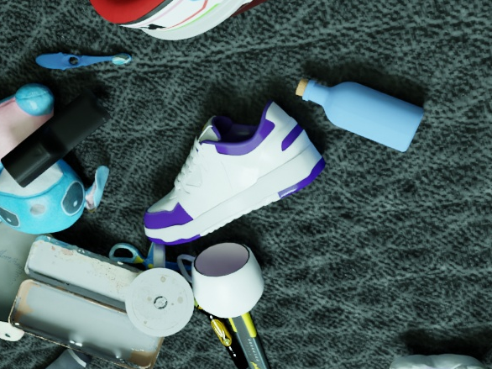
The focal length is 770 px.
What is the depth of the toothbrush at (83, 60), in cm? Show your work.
Edges: (35, 61), (131, 61)
Real span parallel to the image plane ~ 11.6 cm
Span in pixels = 131 - 35 = 96 px
Distance = focal length * real span / span in pixels = 770 * 11.6 / 96 = 93.0 cm
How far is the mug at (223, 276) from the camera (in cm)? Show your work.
Edges: (227, 242), (227, 318)
Real span parallel to the image plane ~ 9.6 cm
Span in pixels = 318 - 242 = 76 px
Distance = focal length * real span / span in pixels = 770 * 9.6 / 76 = 97.3 cm
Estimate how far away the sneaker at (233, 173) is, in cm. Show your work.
Edges: (144, 231), (316, 148)
Real span parallel to the image plane ~ 22.3 cm
Span in pixels = sqrt((316 - 144)**2 + (231 - 148)**2) = 191 px
Distance = focal length * real span / span in pixels = 770 * 22.3 / 191 = 89.9 cm
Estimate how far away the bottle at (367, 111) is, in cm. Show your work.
Edges: (297, 85), (416, 131)
Real span parallel to the image plane ~ 13.4 cm
Span in pixels = sqrt((416 - 297)**2 + (131 - 85)**2) = 128 px
Distance = focal length * real span / span in pixels = 770 * 13.4 / 128 = 80.6 cm
